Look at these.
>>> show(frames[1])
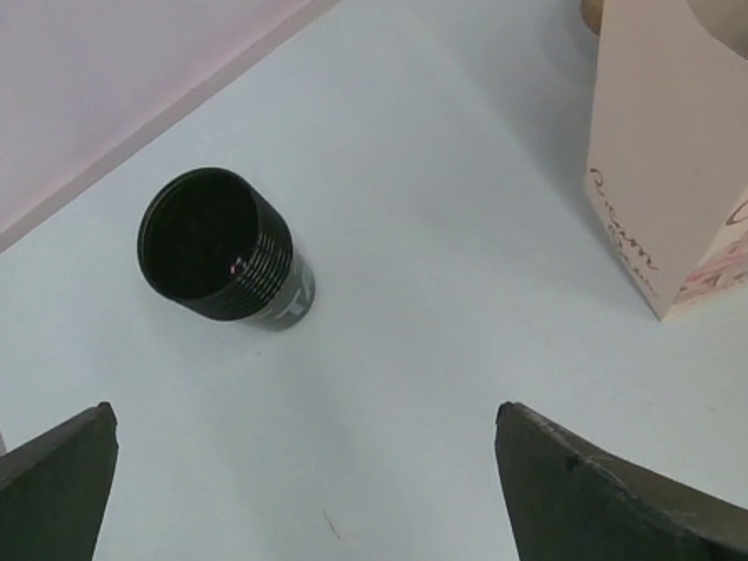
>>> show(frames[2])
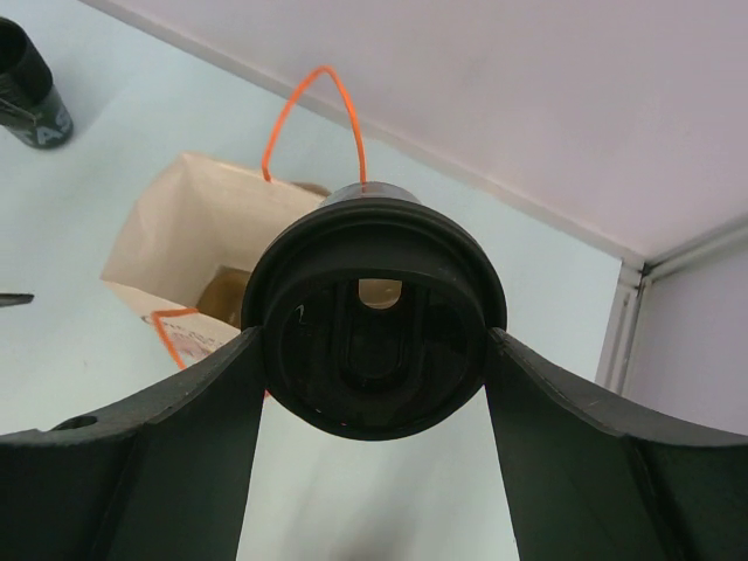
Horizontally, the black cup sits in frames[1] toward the left.
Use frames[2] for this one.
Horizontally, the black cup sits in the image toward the left.
